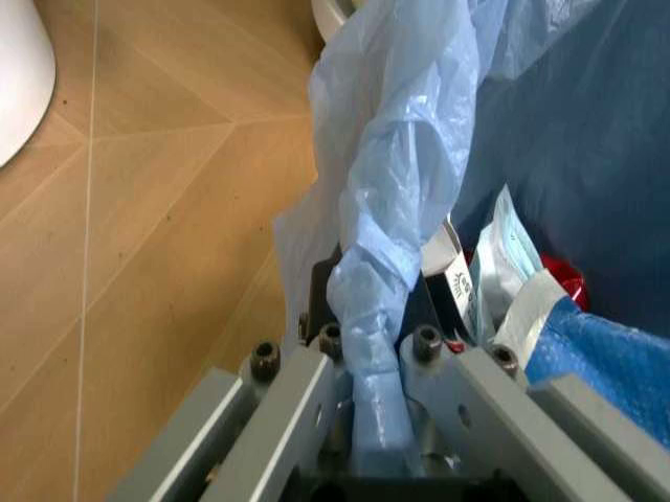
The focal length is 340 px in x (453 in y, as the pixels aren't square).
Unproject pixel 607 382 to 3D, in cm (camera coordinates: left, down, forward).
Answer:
(-11.5, 4.0, 14.0)

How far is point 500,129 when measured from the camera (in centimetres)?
19.3

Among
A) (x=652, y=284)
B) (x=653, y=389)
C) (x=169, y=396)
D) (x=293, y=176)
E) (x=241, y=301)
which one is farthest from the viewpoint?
(x=293, y=176)

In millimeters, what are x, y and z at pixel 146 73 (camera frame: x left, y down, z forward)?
(287, -209, 519)

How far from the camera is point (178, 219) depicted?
443mm

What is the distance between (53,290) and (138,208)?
0.376 ft

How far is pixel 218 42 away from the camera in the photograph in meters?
0.568

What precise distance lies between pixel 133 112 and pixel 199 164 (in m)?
0.119

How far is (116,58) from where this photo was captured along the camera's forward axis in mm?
520

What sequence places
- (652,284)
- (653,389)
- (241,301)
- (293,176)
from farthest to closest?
(293,176), (241,301), (652,284), (653,389)

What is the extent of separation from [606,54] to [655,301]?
0.106m

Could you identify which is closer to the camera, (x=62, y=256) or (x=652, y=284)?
(x=652, y=284)

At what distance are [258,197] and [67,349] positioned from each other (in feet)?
0.837

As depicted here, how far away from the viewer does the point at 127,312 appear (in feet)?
1.282

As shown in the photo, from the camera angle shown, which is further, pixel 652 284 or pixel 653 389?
pixel 652 284

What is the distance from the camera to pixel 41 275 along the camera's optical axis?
38.9cm

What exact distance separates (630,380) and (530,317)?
3.9 centimetres

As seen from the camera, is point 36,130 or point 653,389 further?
point 36,130

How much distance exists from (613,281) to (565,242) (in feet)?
0.100

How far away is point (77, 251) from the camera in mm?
406

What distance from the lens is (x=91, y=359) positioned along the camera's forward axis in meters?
0.367

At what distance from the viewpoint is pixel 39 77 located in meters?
0.444

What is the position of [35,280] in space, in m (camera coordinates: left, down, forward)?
(0.341, 0.023, 0.386)
